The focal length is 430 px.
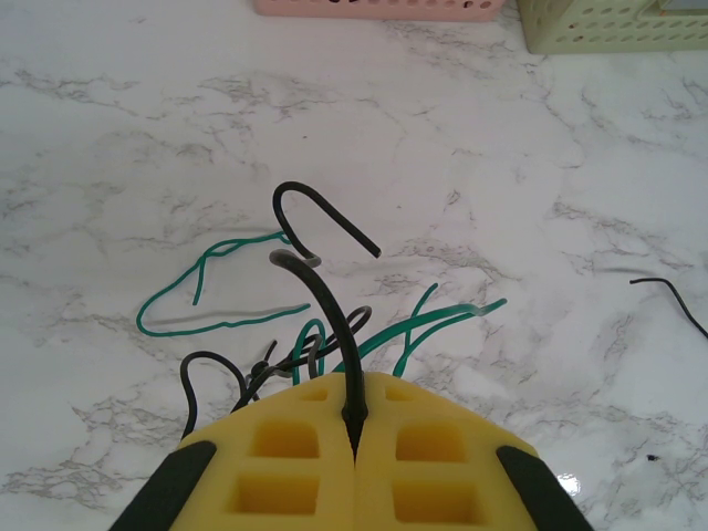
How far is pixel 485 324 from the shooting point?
30.9 cm

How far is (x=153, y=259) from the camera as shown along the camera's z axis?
28.5cm

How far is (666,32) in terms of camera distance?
0.342 m

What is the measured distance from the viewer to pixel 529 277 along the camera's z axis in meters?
0.320

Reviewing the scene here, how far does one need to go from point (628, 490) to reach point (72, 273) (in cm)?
40.7

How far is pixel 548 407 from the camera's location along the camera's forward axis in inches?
11.96

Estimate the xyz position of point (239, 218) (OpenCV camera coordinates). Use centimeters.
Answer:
(-7.8, -3.2, 29.8)

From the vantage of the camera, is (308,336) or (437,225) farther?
(437,225)

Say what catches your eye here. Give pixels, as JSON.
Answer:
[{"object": "black cable", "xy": [354, 393]}]

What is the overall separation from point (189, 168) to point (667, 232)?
1.220 ft

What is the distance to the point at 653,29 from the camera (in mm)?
333

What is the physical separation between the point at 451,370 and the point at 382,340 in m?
0.053

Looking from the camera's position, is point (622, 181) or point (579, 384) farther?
point (622, 181)

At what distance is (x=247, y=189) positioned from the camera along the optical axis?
302 millimetres

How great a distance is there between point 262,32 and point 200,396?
0.267 metres

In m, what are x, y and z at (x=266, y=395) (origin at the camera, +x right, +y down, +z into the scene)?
(-0.056, 0.085, 0.280)

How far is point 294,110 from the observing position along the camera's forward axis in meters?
0.318

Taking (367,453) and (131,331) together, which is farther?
(131,331)
